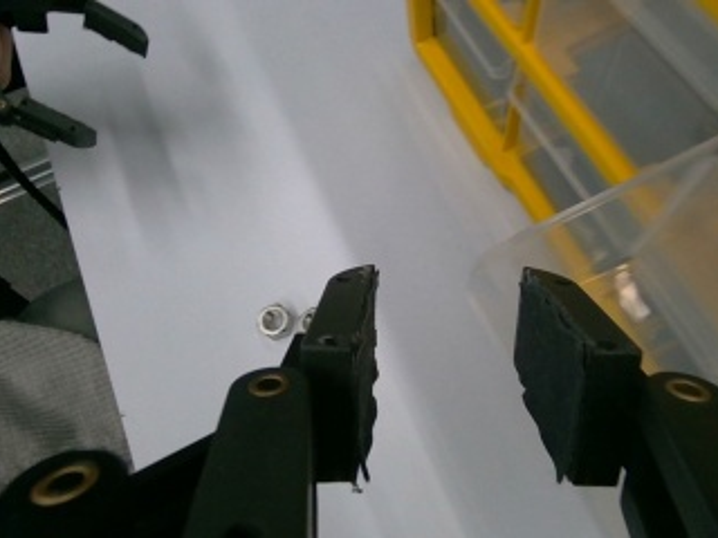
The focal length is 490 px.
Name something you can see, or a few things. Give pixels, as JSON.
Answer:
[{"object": "clear plastic drawer", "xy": [698, 303]}]

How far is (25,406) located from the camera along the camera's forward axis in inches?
16.66

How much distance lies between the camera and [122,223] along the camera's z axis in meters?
0.397

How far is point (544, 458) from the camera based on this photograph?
0.282 metres

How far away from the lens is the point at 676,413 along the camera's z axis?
6.0 cm

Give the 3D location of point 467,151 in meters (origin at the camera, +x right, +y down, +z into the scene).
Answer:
(0.084, -0.091, 0.369)

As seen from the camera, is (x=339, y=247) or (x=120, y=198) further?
(x=120, y=198)

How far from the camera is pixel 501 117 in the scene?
32.5cm

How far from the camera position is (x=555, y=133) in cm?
25.0

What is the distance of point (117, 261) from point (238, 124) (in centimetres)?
14.5

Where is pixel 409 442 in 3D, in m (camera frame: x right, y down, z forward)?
(0.032, 0.107, 0.299)

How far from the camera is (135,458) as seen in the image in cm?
32.6

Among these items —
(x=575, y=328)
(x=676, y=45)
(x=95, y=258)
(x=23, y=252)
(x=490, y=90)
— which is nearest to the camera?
(x=575, y=328)

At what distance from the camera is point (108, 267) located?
384mm

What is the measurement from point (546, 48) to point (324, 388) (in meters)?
0.228

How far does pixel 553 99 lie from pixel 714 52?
0.101 meters

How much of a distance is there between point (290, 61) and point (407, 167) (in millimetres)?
156

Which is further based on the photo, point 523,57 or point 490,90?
point 490,90
